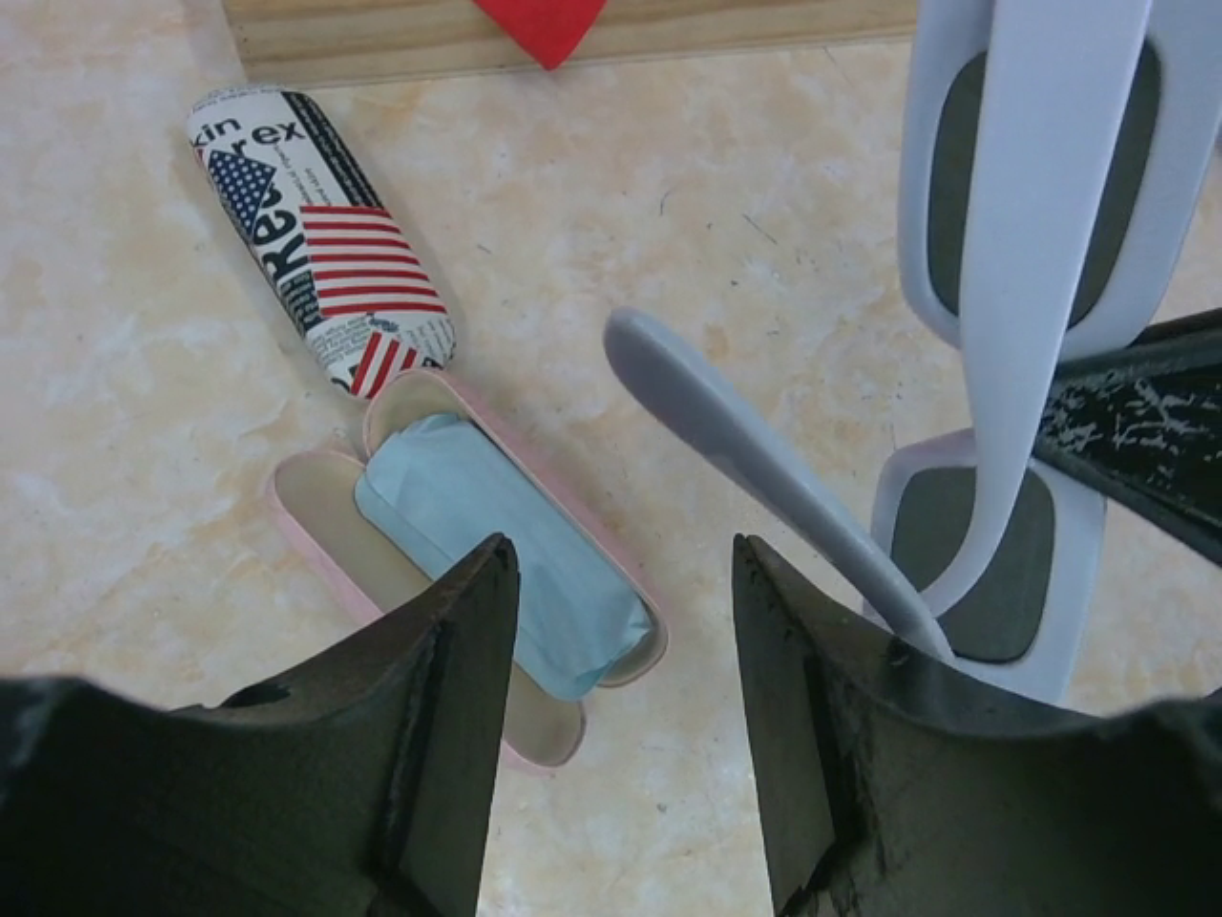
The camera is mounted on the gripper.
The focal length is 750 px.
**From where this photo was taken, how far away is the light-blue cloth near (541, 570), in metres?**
0.326 m

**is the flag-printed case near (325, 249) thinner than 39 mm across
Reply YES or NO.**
NO

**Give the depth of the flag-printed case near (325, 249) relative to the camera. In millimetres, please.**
312 mm

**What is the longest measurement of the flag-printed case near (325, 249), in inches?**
5.8 in

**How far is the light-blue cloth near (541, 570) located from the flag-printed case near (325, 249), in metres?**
0.164 m

